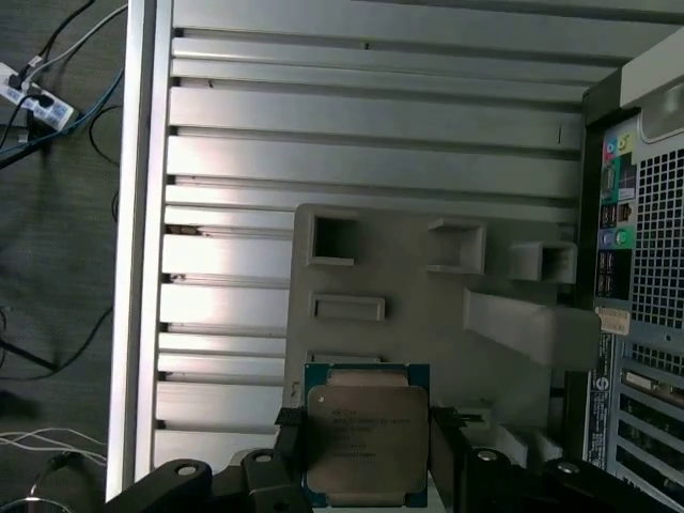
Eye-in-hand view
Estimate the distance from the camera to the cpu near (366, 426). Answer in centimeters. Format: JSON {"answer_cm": 14.3}
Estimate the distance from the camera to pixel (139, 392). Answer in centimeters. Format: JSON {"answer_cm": 33.7}
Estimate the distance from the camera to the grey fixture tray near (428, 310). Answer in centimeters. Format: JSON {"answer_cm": 33.9}
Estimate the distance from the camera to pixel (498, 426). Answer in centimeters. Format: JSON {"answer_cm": 34.0}
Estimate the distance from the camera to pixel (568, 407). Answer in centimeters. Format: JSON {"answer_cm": 33.4}
